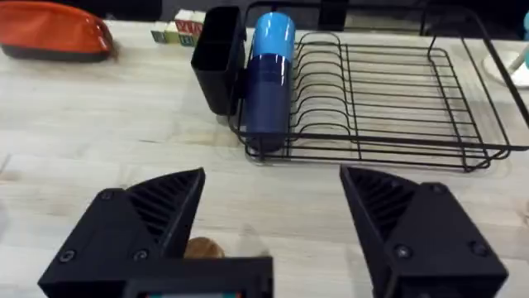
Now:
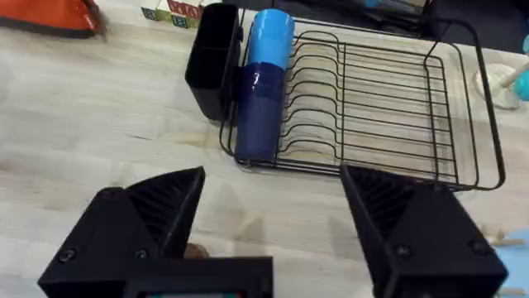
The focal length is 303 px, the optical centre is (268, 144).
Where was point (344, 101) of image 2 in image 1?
[352, 91]
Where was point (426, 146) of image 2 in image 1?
[446, 125]
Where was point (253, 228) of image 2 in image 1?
[266, 221]
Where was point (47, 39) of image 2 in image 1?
[64, 65]
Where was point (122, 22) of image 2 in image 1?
[134, 46]
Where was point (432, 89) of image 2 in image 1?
[441, 75]
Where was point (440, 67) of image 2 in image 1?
[445, 56]
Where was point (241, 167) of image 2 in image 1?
[253, 162]
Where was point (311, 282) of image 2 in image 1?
[340, 275]
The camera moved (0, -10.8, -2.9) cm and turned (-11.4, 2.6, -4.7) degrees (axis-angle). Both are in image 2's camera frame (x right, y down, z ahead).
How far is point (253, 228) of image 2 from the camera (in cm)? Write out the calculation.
In image 1: (266, 221)
Lens distortion: small
With the camera's turn undone = (266, 221) rotated by (11.4, -2.6, 4.7) degrees = (249, 158)
Shift in y = 158 - 228 = -70 px
Pixels from centre = 158 - 144 = 14 px
Depth = (focal length · move down - pixels from centre · move ahead) / shift = (303 · (-10.8) - 14 · (-2.9)) / (-70) = (-3272.4 - (-40.6)) / (-70) = -3231.8 / (-70) = 46.2 cm
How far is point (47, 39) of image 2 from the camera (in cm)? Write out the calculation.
In image 1: (64, 65)
Lens distortion: small
With the camera's turn undone = (64, 65) rotated by (11.4, -2.6, 4.7) degrees = (36, -28)
Shift in y = -28 - 39 = -67 px
Pixels from centre = -28 - 144 = -172 px
Depth = (focal length · move down - pixels from centre · move ahead) / shift = (303 · (-10.8) - (-172) · (-2.9)) / (-67) = (-3272.4 - 498.8) / (-67) = -3771.2 / (-67) = 56.3 cm
